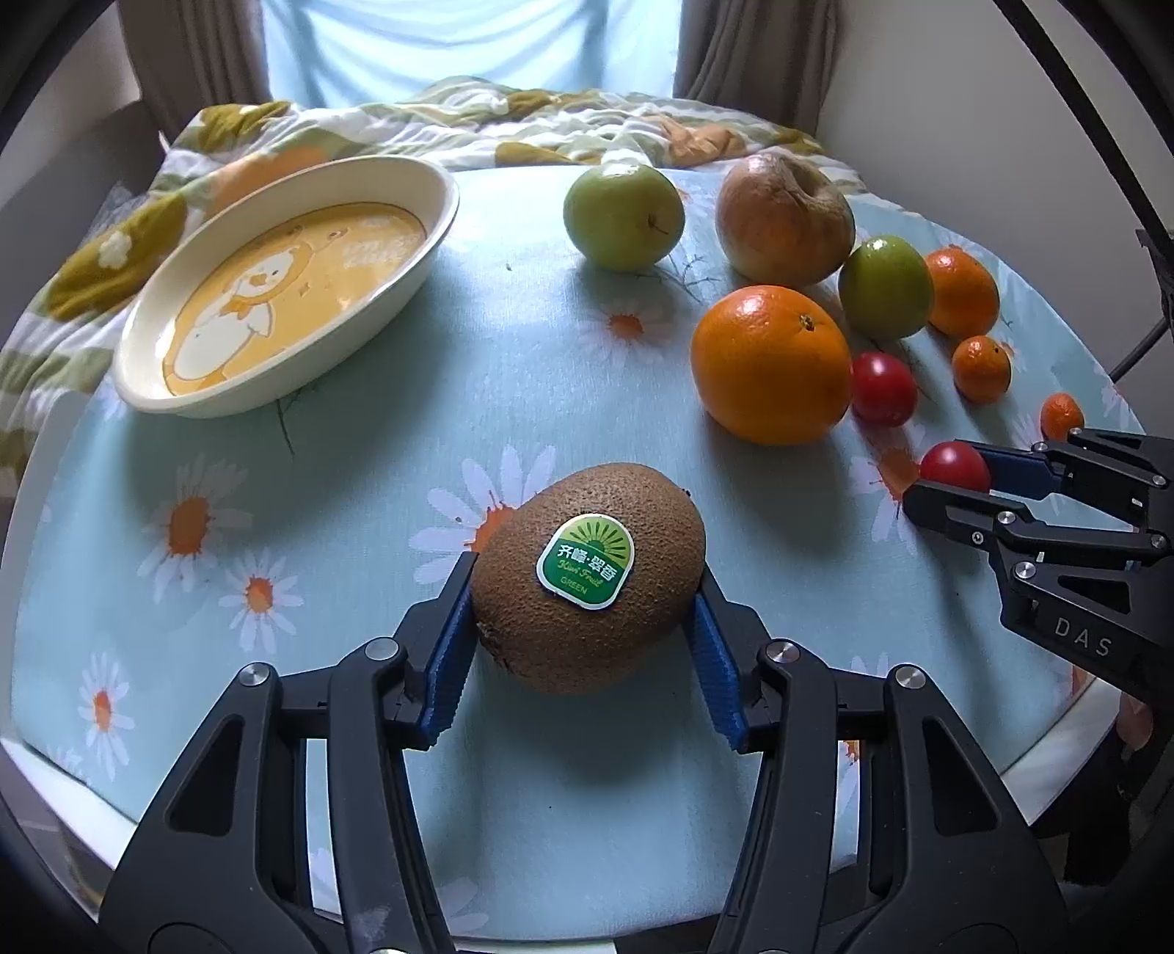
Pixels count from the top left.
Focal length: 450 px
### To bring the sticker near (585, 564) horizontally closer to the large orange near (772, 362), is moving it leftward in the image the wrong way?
Yes.

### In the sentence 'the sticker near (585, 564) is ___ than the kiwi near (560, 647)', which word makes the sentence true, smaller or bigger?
Smaller.

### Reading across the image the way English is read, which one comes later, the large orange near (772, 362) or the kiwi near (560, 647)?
The large orange.

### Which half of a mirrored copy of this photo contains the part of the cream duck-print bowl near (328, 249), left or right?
Right.

